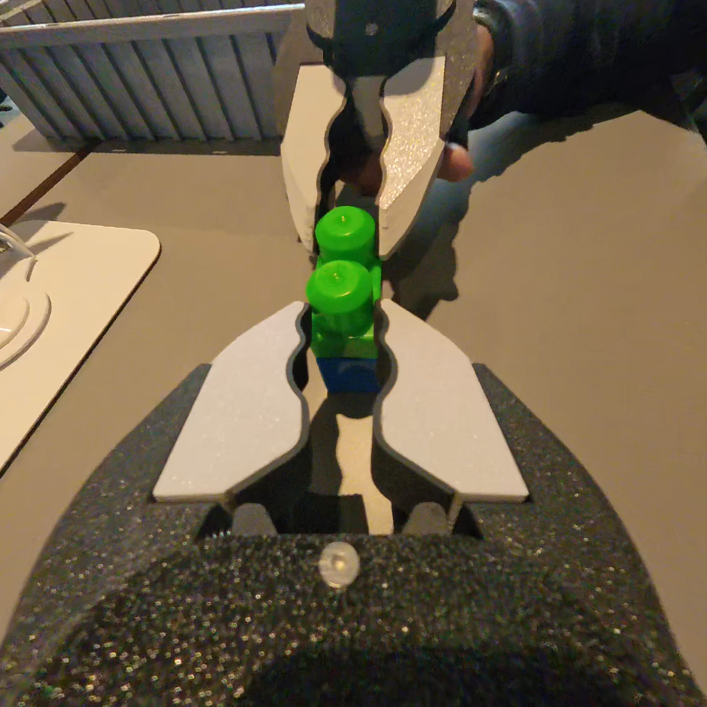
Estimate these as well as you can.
Depth-wise, of the two-stud green plastic block at [343, 303] and the grey table at [551, 325], the nearer is the two-stud green plastic block.
By my estimate, the surface at [633, 455] is 0.16 meters from the camera.
Measured from the camera, the farther of the surface at [560, 287] and the surface at [297, 30] is the surface at [560, 287].
Looking through the camera, the surface at [98, 452] is about 0.18 meters away.
In this photo, of the surface at [121, 283] and the surface at [119, 503], the one closer to the camera is the surface at [119, 503].
The estimated distance from the two-stud green plastic block at [343, 303] to the grey table at [551, 325] is 0.14 meters.
The distance from the camera to the surface at [560, 45] comes out to 0.24 meters.
